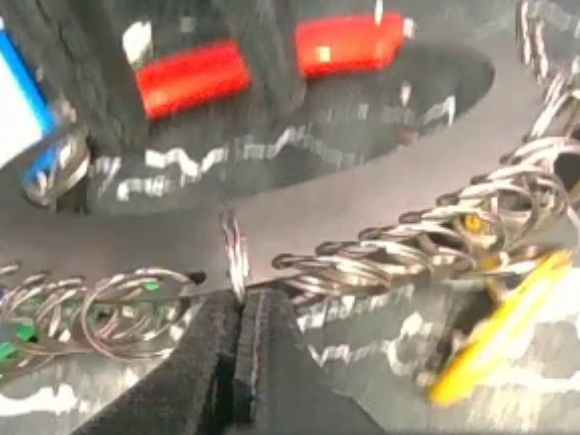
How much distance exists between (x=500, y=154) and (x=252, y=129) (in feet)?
0.249

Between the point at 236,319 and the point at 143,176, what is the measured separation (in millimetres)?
106

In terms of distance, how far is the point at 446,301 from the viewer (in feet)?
0.705

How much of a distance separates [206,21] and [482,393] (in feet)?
0.387

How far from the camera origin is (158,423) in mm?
87

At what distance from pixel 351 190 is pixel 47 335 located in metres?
0.069

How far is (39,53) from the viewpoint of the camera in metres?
0.115

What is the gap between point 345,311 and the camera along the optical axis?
21.6 centimetres

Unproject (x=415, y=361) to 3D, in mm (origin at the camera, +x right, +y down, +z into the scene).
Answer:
(31, 35, 213)

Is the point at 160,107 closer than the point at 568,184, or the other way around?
the point at 568,184

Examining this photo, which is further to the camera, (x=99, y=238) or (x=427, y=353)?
(x=427, y=353)

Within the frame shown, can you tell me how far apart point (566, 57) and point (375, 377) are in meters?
0.095

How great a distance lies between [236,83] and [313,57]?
2.1 centimetres

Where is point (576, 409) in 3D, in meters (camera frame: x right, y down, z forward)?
(0.068, 0.046, 0.209)

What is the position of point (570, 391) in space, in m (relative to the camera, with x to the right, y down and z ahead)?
(0.067, 0.042, 0.209)

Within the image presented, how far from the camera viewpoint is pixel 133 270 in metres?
0.167

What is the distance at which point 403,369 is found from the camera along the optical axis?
213 millimetres

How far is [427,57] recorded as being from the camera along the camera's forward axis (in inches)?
8.84

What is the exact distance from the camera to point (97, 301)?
0.557 ft

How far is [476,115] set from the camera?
0.178 meters
